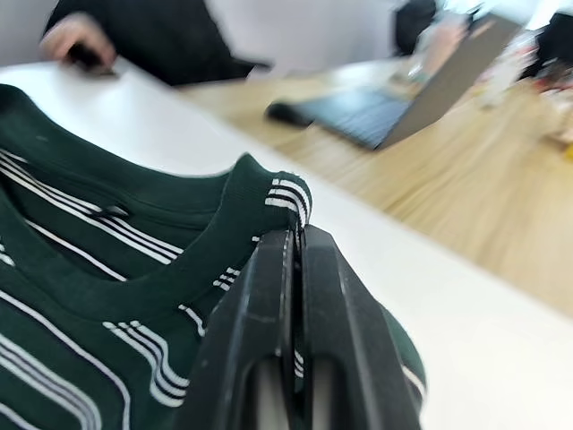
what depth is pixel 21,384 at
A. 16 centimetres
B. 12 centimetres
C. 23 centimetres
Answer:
A.
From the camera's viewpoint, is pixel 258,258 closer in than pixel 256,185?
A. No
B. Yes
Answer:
B.
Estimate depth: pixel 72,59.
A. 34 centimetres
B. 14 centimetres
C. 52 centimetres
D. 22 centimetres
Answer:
C.
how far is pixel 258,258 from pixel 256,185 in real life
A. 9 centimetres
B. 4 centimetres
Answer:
B.
